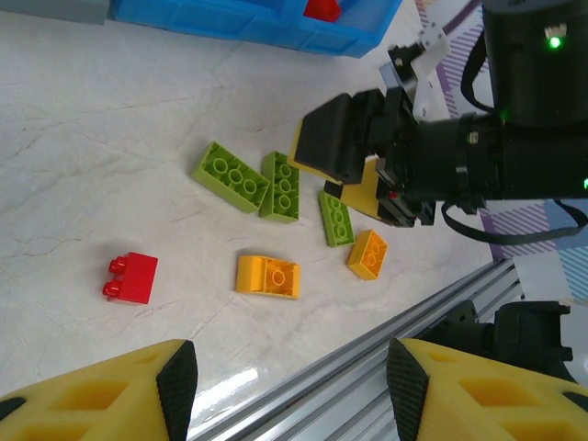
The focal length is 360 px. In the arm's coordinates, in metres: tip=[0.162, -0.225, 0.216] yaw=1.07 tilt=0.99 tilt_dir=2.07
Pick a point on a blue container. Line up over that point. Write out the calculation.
Blue container: at (270, 22)
Where the gripper would land: (101, 349)
Gap right in the image ≈ 0.088 m
Gap up in the image ≈ 0.285 m
Image right, in the arm's axes = (cos(yaw), sin(yaw)) = (cos(1.07), sin(1.07)) = (0.480, 0.877)
Image up, in the arm's axes = (-sin(yaw), cos(yaw)) = (-0.877, 0.480)
Move = gap right × image right + gap up × image up = 0.088 × (0.480, 0.877) + 0.285 × (-0.877, 0.480) = (-0.208, 0.214) m
Goal = tip + move = (0.162, -0.225) + (-0.208, 0.214) = (-0.046, -0.011) m
Length of the move = √((-0.208)² + 0.214²) = 0.298 m
Lined up already (within 0.02 m)? 0.298 ≥ 0.02, so no
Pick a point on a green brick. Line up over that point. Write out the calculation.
Green brick: at (221, 172)
Where the gripper would land: (101, 349)
Gap right in the image ≈ 0.069 m
Gap up in the image ≈ 0.141 m
Image right, in the arm's axes = (cos(yaw), sin(yaw)) = (cos(1.07), sin(1.07)) = (0.480, 0.877)
Image up, in the arm's axes = (-sin(yaw), cos(yaw)) = (-0.877, 0.480)
Move = gap right × image right + gap up × image up = 0.069 × (0.480, 0.877) + 0.141 × (-0.877, 0.480) = (-0.091, 0.128) m
Goal = tip + move = (0.162, -0.225) + (-0.091, 0.128) = (0.071, -0.097) m
Length of the move = √((-0.091)² + 0.128²) = 0.157 m
Lined up already (within 0.02 m)? 0.157 ≥ 0.02, so no
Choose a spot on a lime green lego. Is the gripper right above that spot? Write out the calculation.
Lime green lego: at (335, 213)
Where the gripper would land: (101, 349)
Gap right in the image ≈ 0.214 m
Gap up in the image ≈ 0.138 m
Image right, in the arm's axes = (cos(yaw), sin(yaw)) = (cos(1.07), sin(1.07)) = (0.480, 0.877)
Image up, in the arm's axes = (-sin(yaw), cos(yaw)) = (-0.877, 0.480)
Move = gap right × image right + gap up × image up = 0.214 × (0.480, 0.877) + 0.138 × (-0.877, 0.480) = (-0.018, 0.254) m
Goal = tip + move = (0.162, -0.225) + (-0.018, 0.254) = (0.144, 0.029) m
Length of the move = √((-0.018)² + 0.254²) = 0.255 m
Lined up (within 0.02 m)? 0.255 ≥ 0.02, so no
